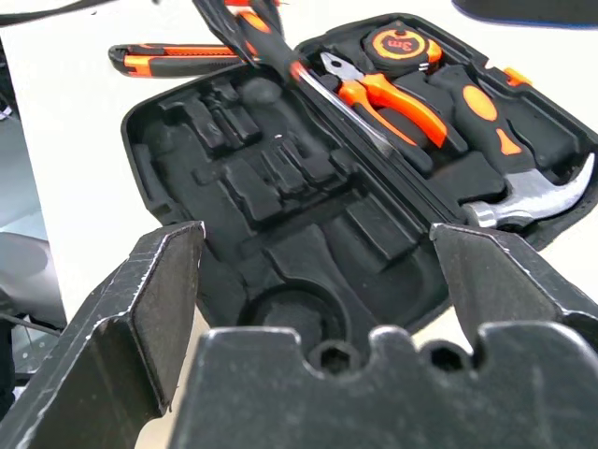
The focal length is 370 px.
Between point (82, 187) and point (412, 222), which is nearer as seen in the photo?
point (412, 222)

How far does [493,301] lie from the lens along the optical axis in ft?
0.246

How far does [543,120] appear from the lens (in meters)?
0.270

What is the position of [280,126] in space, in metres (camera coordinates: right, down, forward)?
(-0.011, -0.071, 0.278)

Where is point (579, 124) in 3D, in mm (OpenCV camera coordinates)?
(198, -68, 259)

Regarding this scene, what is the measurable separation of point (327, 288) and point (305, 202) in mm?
65

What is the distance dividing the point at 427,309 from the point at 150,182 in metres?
0.184

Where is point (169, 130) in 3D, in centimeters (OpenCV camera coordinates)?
(-9.9, -7.1, 29.1)

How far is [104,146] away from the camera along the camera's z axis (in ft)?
0.970

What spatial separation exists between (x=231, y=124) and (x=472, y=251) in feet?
0.777

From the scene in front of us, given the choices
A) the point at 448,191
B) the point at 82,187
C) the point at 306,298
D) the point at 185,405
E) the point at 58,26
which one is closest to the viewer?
the point at 185,405

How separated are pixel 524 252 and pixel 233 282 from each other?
15.9cm

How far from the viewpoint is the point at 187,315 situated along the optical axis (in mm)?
83

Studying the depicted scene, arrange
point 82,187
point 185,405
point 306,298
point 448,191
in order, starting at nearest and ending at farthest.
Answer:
point 185,405 → point 306,298 → point 448,191 → point 82,187

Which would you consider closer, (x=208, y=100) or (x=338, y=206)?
(x=338, y=206)

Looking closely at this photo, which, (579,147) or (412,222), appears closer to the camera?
(412,222)

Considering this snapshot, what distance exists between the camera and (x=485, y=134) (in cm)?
25.7

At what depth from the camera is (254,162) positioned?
26.4 cm

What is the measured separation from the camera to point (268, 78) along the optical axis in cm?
30.4

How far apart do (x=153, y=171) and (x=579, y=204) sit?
269mm

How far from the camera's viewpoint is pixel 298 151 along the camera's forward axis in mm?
263

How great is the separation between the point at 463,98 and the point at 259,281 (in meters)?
0.204

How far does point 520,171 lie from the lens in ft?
0.796
